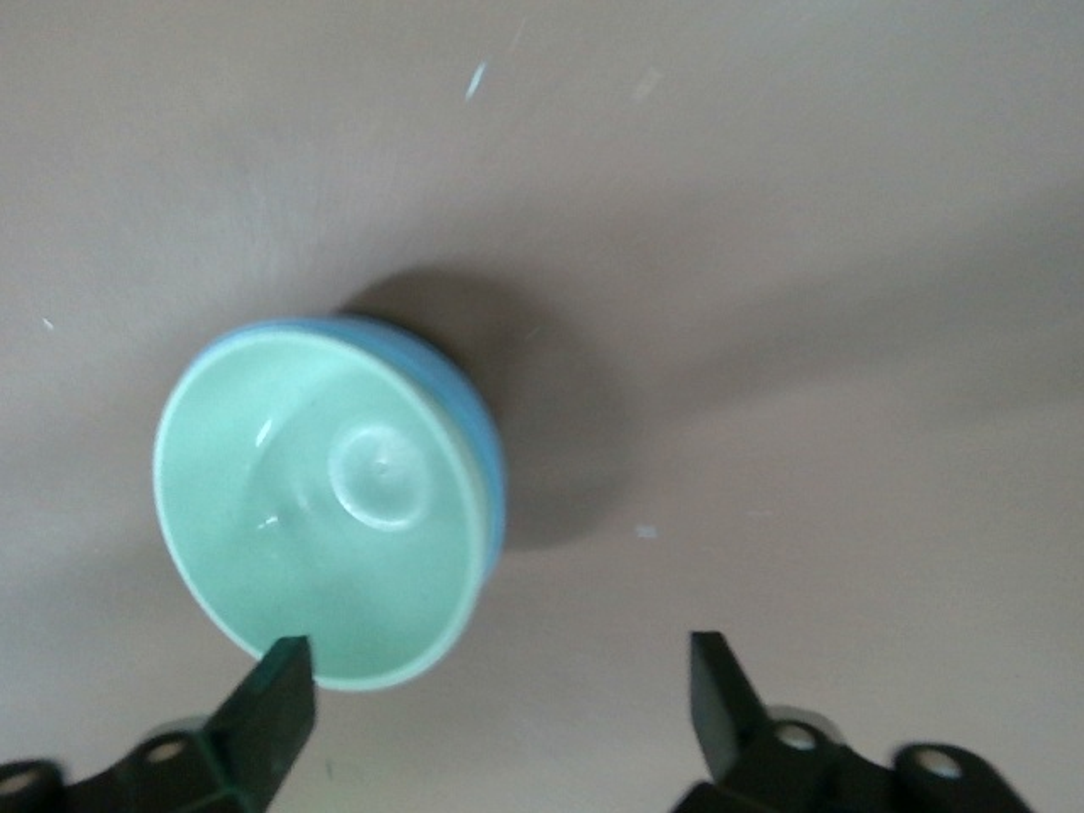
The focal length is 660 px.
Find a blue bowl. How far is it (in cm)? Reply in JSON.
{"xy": [481, 431], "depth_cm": 24.1}
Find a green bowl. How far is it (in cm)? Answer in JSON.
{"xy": [320, 508], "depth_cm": 27.7}
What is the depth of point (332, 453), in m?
0.272
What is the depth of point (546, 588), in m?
0.304
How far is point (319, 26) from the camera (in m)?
0.225
